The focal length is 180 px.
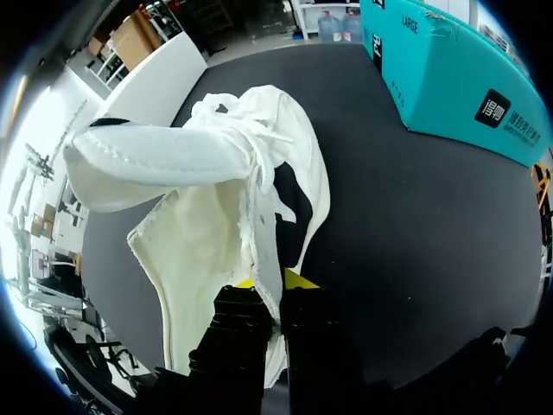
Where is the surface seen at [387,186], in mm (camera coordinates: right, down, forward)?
(110, -18, 160)

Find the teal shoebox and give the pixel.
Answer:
[449,78]

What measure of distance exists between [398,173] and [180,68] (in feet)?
1.528

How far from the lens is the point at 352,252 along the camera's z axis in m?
0.151

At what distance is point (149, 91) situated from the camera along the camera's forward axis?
231 mm

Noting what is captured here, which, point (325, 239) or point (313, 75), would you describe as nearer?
point (325, 239)

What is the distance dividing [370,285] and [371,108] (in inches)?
8.36

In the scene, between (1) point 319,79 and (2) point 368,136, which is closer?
(2) point 368,136

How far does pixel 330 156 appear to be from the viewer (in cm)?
18.8

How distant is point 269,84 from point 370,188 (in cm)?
24.0

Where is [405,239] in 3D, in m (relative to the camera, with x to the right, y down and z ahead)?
(0.120, 0.034, 0.139)

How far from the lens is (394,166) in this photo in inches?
6.48

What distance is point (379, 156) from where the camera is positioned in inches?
6.81

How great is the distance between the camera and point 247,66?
1.042 feet

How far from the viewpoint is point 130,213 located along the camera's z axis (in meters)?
0.263

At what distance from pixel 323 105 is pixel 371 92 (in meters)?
0.082

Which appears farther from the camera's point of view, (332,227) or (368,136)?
(368,136)

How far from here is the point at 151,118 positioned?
0.256 meters

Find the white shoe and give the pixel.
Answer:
(216, 199)
